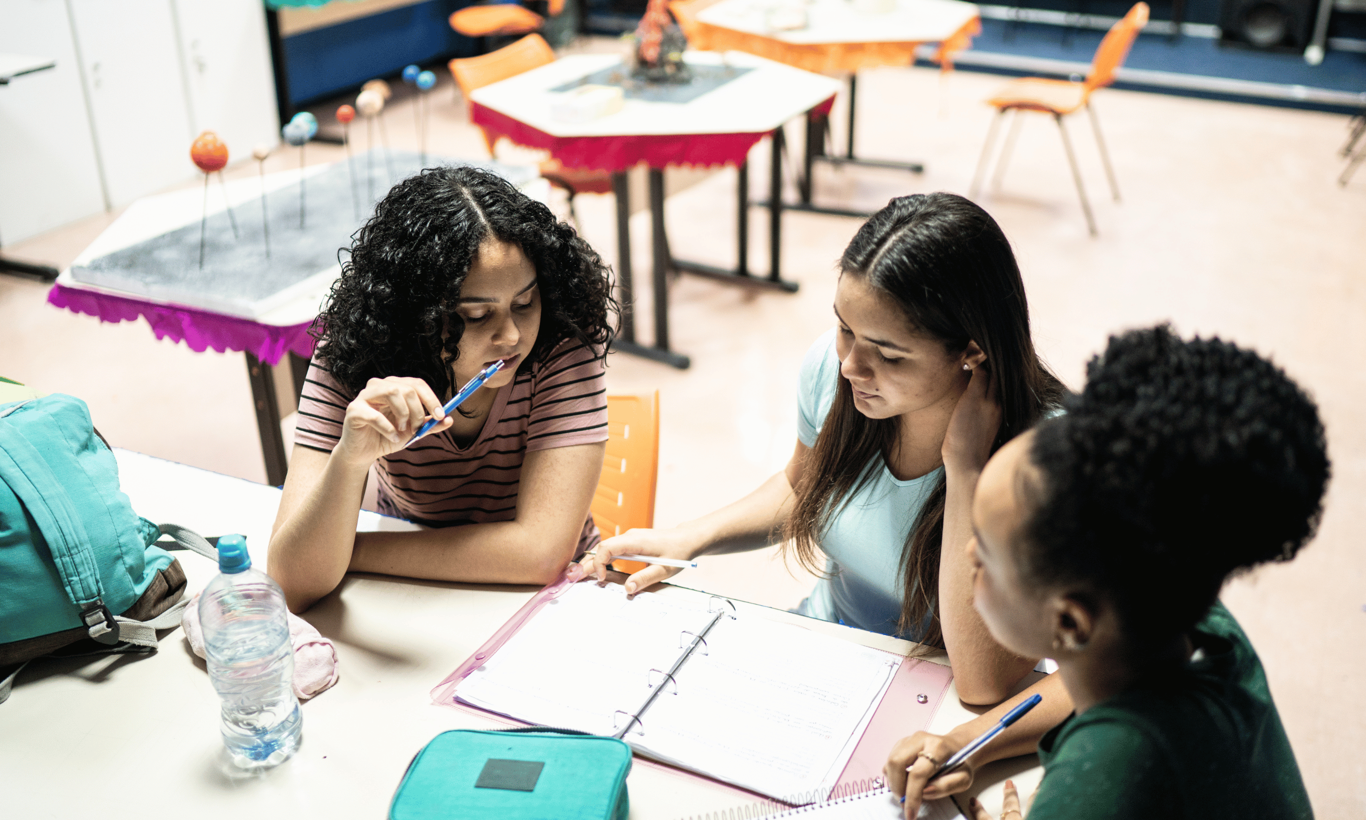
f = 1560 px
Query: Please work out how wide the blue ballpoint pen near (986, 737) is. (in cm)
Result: About 0.8 cm.
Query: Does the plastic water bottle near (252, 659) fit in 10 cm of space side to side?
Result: Yes
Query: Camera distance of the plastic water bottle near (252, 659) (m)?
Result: Approximately 1.306 m.
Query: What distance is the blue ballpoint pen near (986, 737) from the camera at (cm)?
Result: It's 122.9 cm away.
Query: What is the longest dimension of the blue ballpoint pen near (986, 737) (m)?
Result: About 0.139 m.
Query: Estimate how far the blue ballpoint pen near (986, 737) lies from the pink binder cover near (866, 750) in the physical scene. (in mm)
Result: roughly 113 mm
